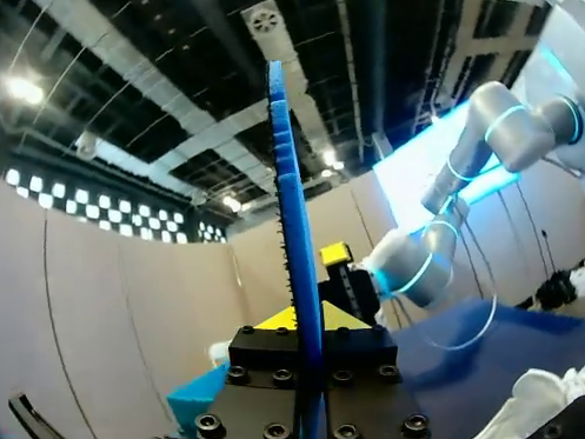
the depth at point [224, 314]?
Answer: 263.6 cm
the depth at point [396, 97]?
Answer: 509.6 cm
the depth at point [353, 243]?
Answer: 231.0 cm
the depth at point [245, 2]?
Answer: 278.5 cm
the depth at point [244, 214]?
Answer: 749.3 cm
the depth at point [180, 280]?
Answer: 231.7 cm
